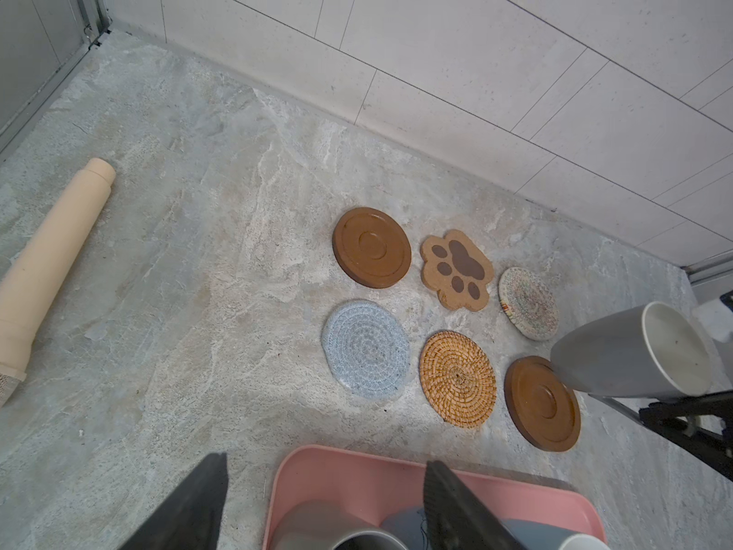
* **camera range to the point at (19, 126) (centimeters):** 33.4
* **line length the point at (209, 22) to the beige toy microphone at (20, 294) (centimeters):** 41.7
* **the beige toy microphone at (20, 294) z-depth (centimeters):** 21.0
